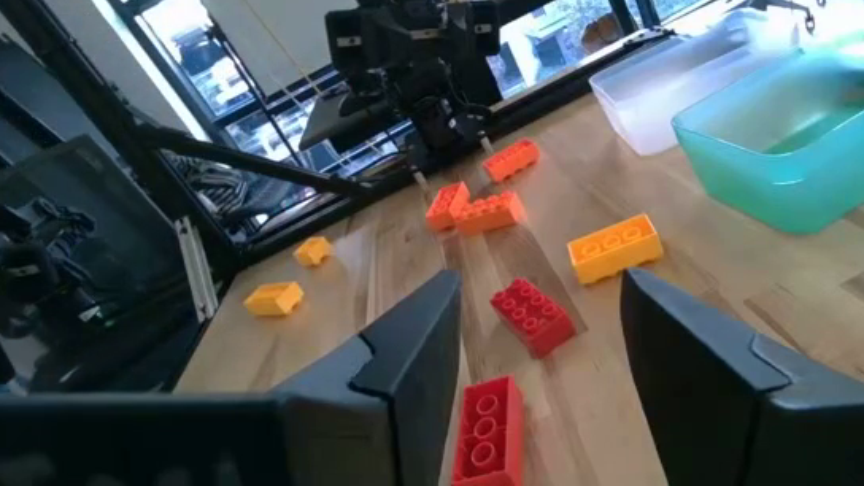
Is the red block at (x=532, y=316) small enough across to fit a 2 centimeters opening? No.
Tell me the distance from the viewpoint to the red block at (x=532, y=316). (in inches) Approx. 13.8 inches.
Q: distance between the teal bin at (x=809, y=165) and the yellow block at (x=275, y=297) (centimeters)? Approx. 50.8 centimeters.
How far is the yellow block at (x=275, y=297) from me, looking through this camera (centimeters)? Approx. 55.4 centimeters.
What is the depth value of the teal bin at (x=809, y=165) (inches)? Approx. 11.8 inches.
